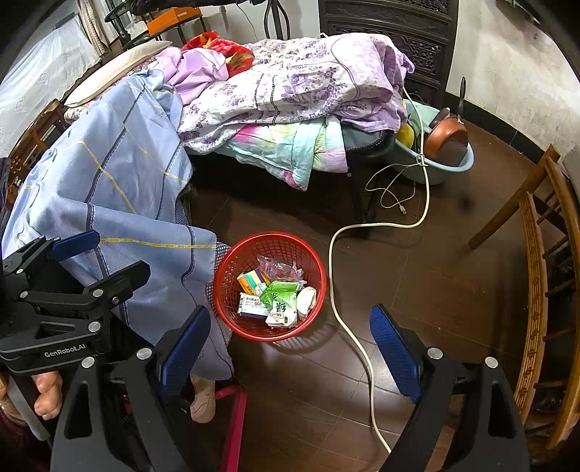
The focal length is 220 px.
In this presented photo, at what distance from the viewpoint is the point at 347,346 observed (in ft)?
1.61

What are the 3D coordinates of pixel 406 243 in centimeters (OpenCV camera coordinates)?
(32.6, -1.2, 57.6)

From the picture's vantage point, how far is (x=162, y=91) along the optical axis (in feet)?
1.27

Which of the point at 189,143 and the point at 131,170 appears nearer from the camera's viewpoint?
the point at 131,170

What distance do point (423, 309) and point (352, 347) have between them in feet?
0.69

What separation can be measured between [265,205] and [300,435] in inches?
26.09

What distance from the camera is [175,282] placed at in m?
0.29

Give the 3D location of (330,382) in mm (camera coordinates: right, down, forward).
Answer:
(94, 322, 460)

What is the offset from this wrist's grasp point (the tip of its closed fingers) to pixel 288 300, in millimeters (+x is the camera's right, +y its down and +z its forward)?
(-7, 61, 278)

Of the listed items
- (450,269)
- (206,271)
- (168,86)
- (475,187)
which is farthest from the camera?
(475,187)

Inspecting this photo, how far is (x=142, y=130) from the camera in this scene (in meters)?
0.35

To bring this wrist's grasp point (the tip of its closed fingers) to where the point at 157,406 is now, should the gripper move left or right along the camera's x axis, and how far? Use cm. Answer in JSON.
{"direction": "left", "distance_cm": 4.0}

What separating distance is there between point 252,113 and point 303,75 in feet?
0.42

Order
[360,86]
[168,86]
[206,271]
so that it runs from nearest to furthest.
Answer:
[360,86]
[206,271]
[168,86]

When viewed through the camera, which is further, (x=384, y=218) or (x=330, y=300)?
(x=384, y=218)

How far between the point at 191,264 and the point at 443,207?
2.421 ft

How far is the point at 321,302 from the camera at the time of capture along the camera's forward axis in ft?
1.19

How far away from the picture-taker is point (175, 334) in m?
0.08

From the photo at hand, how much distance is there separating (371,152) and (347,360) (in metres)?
0.45

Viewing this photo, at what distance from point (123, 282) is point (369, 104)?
40.7cm

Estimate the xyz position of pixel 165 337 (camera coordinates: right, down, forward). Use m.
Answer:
(-0.053, 0.038, 0.078)

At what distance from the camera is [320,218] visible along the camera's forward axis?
25.26 inches

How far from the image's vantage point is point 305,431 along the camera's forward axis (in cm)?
41.0

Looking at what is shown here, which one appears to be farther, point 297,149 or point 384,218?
point 384,218

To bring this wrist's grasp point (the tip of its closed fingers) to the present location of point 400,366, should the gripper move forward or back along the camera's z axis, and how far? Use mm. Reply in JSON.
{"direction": "back", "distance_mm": 55}

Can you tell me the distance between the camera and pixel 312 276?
0.45 m

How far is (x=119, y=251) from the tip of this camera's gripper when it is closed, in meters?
0.21
